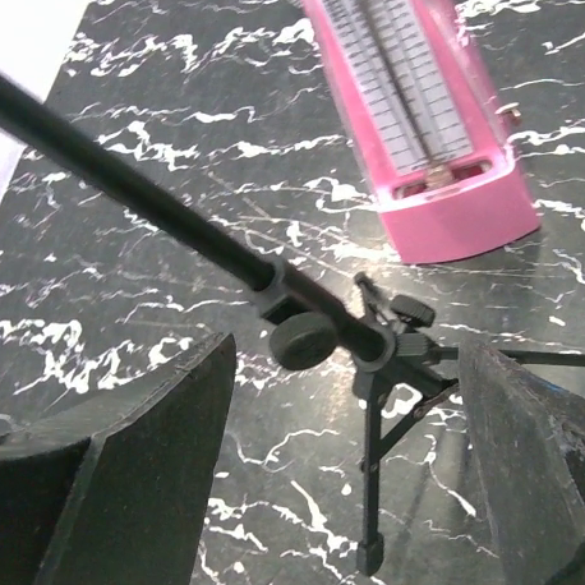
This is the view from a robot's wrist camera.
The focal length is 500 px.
(1) Does a leftward nudge carry the tripod stand at x=388, y=342 toward the centre or away from the centre of the image?
Solution: Toward the centre
(2) If this photo were placed immediately to the right of another photo, would the pink metronome be closer to the join than to this photo's outer edge?
Solution: No
(3) If I push the pink metronome from its right side, will it move toward the centre or away from the centre of the photo?
Solution: Toward the centre
